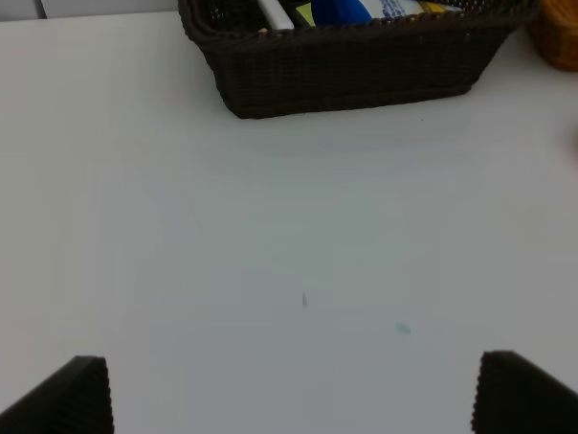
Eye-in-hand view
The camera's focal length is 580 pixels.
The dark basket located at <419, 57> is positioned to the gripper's right.
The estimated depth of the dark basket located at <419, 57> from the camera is 50.7 centimetres.
